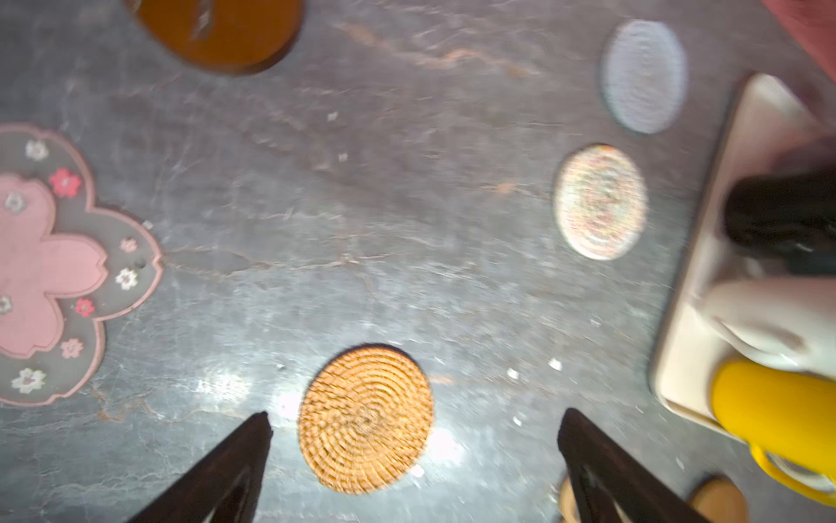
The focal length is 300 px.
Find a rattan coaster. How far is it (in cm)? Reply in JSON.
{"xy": [365, 419], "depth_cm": 23.5}
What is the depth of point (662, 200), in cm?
32.2
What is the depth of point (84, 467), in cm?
19.0
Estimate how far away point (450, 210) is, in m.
0.254
